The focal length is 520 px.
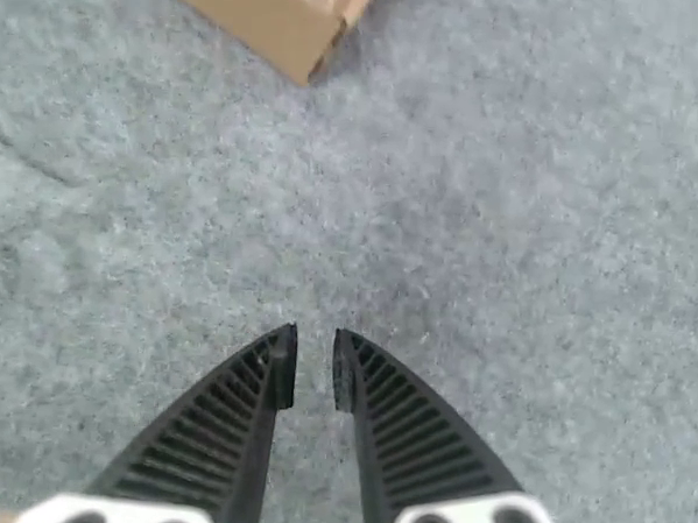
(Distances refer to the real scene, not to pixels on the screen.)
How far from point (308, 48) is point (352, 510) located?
0.658 ft

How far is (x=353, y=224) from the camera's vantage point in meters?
0.247

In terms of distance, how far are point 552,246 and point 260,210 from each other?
0.157 metres

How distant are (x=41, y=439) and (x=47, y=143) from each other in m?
0.114

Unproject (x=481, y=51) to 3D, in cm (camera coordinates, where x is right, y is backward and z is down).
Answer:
(7.3, -28.8, -11.5)

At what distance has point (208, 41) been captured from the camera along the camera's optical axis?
239mm

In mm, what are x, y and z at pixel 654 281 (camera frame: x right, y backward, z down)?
(175, -300, 11)

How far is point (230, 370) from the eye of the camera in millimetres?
111

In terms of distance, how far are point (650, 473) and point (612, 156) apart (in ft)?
0.578

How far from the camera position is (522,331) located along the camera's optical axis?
267 millimetres

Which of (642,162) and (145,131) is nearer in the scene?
(145,131)

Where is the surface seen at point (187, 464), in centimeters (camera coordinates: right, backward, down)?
(-2.7, -8.7, 3.3)

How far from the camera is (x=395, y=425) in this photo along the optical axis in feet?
0.321

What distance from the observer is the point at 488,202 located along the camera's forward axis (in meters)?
0.274

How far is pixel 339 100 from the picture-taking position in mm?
256

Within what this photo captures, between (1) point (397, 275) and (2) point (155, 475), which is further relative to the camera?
(1) point (397, 275)

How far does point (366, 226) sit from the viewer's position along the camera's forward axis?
0.817 feet

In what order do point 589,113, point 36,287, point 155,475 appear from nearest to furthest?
point 155,475 < point 36,287 < point 589,113

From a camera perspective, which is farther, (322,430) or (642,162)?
(642,162)

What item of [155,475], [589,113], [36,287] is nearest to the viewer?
[155,475]

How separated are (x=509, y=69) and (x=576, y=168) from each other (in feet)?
0.219

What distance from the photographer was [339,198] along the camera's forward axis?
0.811 feet

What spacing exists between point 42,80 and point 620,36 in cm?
32.1
